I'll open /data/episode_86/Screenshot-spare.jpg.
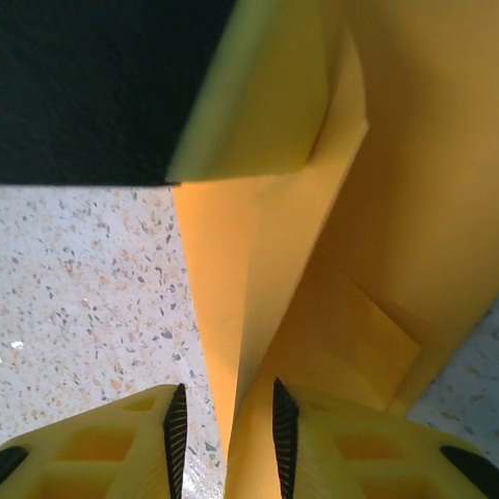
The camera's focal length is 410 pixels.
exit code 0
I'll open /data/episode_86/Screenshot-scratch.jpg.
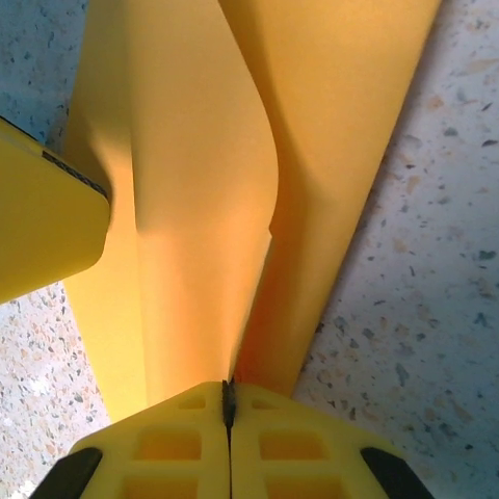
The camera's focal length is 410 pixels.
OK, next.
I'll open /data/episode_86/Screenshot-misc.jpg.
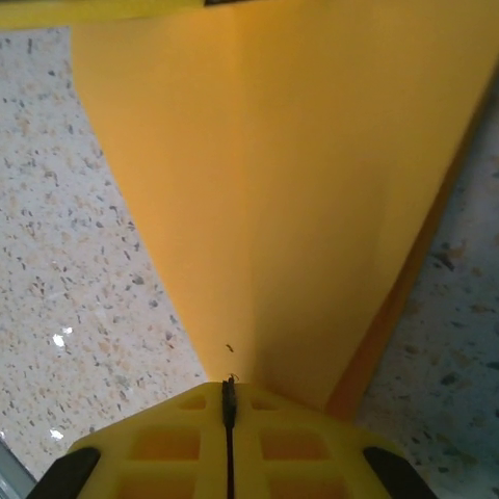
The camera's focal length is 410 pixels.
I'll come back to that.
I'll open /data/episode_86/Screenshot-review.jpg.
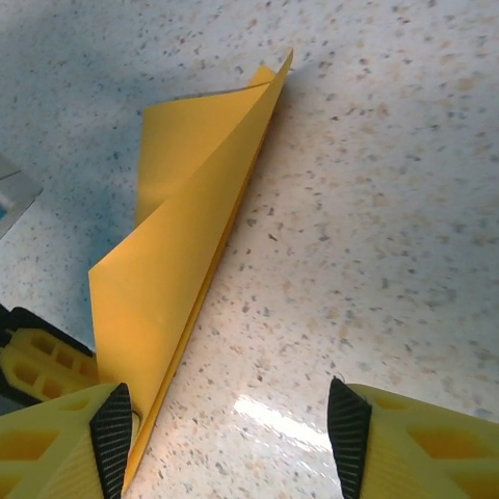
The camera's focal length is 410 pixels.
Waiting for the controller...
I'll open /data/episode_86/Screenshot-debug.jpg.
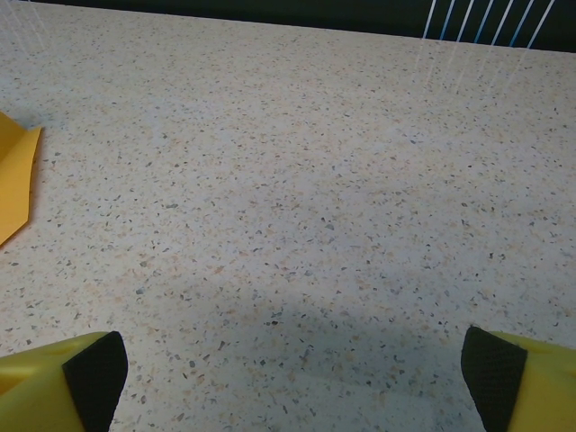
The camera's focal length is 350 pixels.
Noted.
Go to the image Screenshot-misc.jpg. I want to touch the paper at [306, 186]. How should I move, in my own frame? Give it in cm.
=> Estimate: 1.4 centimeters right, 5.0 centimeters up and 0.6 centimeters forward.
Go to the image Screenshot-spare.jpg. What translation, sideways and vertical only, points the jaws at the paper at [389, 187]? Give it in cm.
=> Jog 3.7 centimeters right and 4.4 centimeters up.
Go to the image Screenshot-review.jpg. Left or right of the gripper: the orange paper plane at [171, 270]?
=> I'm going with left.
